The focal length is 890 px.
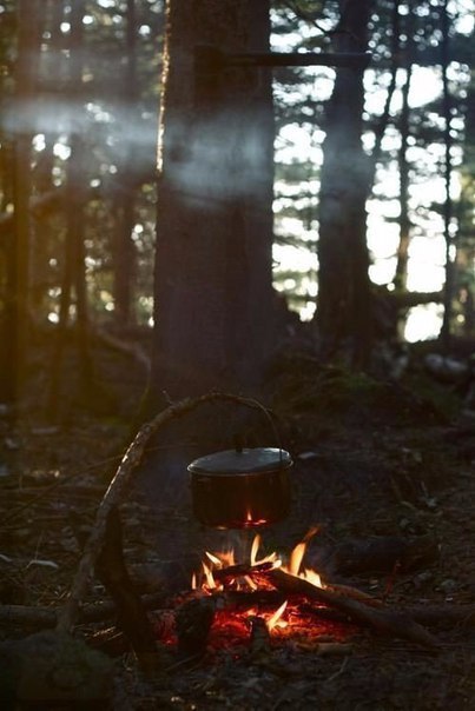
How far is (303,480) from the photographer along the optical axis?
8.66 m

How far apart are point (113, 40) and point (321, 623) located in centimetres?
2360

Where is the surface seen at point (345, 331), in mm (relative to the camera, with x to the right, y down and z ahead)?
(1951, -435, 16062)

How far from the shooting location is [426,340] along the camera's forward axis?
69.6ft

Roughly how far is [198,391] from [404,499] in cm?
220

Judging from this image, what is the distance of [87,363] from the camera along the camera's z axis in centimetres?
1445

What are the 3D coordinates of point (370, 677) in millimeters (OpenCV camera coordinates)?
(651, 1577, 4367)

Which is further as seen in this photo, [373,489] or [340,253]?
[340,253]

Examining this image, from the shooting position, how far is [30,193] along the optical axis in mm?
14266

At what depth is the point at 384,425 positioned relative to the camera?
11.2m

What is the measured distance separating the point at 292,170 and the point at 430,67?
6416 mm

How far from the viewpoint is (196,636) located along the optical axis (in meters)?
4.58

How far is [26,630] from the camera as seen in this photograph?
4.86 meters

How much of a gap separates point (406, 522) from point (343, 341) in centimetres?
846

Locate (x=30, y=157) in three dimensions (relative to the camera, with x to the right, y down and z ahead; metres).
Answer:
(-3.29, -3.15, 14.16)

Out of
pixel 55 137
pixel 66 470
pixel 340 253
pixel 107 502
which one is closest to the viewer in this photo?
pixel 107 502

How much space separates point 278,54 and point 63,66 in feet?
65.5

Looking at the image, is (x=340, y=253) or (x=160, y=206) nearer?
(x=160, y=206)

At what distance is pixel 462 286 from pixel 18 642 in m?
38.6

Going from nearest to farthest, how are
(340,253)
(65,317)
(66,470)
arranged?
(66,470)
(65,317)
(340,253)

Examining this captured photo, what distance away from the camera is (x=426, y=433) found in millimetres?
11016

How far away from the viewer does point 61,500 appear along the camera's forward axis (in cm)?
814

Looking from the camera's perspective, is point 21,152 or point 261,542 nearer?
point 261,542
